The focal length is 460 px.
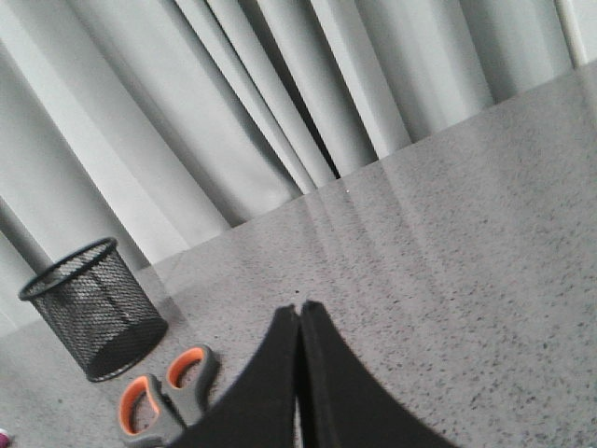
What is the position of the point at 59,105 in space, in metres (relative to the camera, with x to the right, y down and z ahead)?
(-0.303, -0.135, 0.575)

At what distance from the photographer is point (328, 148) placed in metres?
0.62

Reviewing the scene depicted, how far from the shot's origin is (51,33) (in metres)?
0.55

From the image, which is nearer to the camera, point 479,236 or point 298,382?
point 298,382

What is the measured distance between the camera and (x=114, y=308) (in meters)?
0.39

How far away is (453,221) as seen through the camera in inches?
14.21

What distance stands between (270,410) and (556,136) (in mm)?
428

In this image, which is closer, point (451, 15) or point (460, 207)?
point (460, 207)

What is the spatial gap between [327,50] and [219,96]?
153mm

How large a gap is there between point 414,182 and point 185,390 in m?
0.30

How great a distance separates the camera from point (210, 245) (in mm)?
609

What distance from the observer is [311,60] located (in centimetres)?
58.7

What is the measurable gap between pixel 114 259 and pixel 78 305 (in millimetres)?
46

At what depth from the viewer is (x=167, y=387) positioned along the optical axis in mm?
316

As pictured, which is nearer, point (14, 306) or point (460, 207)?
point (460, 207)

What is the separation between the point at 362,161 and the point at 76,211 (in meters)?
0.41

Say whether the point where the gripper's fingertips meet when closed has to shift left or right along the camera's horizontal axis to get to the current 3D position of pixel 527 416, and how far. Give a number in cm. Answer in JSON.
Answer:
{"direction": "right", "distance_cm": 9.0}

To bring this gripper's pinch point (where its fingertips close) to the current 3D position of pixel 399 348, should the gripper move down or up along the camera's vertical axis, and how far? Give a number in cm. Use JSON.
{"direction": "down", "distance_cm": 4.3}

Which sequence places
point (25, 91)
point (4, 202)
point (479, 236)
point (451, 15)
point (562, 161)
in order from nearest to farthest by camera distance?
1. point (479, 236)
2. point (562, 161)
3. point (451, 15)
4. point (25, 91)
5. point (4, 202)

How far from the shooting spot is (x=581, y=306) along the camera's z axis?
22.2 cm

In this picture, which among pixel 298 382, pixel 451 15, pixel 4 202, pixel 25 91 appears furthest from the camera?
pixel 4 202

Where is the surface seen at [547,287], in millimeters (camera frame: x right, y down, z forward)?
(130, 39, 244)

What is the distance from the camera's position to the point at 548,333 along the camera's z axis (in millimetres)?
217

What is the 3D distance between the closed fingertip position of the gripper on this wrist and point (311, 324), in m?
0.02

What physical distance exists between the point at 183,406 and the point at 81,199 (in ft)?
1.49

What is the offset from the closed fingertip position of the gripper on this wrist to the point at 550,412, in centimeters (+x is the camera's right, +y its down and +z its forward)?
(9.7, 4.6, 6.4)

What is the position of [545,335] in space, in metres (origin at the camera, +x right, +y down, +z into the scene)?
(0.114, 0.057, 0.216)
